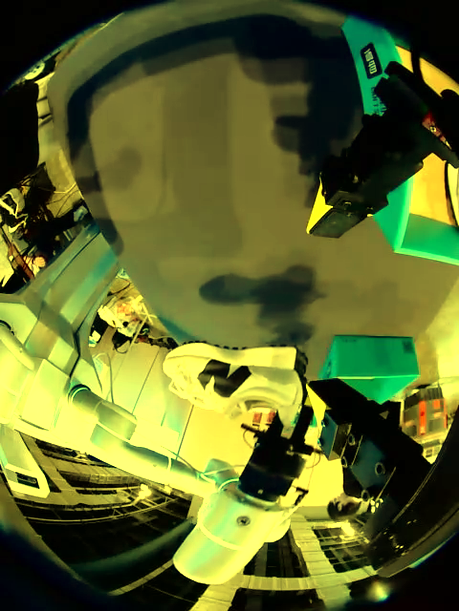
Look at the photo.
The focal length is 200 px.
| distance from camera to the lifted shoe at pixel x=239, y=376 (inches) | 12 |
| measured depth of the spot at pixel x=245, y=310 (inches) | 23 |
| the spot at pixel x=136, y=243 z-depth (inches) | 19 |
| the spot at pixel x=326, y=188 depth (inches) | 3 |
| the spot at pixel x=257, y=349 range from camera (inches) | 12 |
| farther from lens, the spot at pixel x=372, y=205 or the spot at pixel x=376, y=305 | spot at pixel x=376, y=305 |
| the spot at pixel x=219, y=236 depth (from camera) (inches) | 16 |
